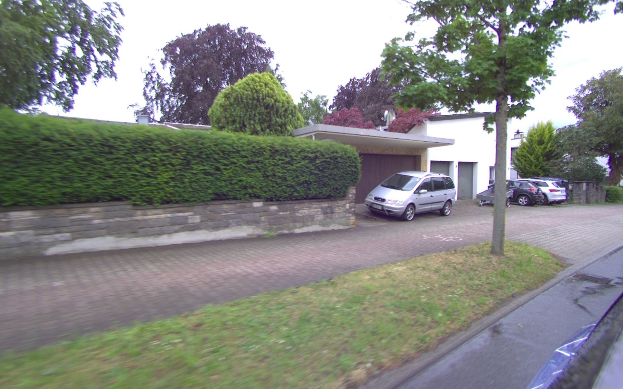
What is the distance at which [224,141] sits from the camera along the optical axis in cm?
725

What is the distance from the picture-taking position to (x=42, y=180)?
516 centimetres

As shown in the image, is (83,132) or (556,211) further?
(556,211)

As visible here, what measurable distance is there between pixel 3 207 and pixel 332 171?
686cm

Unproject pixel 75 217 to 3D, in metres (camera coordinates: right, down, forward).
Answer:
(-4.02, 0.44, 5.57)

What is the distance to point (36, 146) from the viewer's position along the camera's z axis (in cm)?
509

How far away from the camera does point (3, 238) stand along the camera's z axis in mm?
4982

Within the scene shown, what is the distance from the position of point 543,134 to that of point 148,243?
3509 centimetres

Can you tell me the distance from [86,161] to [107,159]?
334mm

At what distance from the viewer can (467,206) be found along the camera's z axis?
16740mm

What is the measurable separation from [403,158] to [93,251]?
45.6 feet

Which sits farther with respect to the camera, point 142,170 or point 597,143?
point 597,143

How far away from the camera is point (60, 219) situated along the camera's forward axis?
17.8 ft

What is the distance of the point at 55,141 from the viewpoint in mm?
5274

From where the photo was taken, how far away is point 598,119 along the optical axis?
96.6 feet

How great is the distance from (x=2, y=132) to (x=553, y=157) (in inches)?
1457

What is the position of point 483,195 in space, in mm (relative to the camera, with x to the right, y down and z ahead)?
(10029, 279, 18361)

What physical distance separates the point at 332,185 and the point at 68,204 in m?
6.03

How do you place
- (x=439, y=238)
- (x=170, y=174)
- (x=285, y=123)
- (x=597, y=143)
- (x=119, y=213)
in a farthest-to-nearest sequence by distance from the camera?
(x=597, y=143)
(x=285, y=123)
(x=439, y=238)
(x=170, y=174)
(x=119, y=213)

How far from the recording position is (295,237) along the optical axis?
7842 mm

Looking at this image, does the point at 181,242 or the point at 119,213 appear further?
the point at 181,242

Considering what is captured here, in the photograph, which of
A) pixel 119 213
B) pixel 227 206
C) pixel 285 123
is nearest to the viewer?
pixel 119 213

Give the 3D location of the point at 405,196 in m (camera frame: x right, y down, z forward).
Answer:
(3.58, 0.19, 11.80)
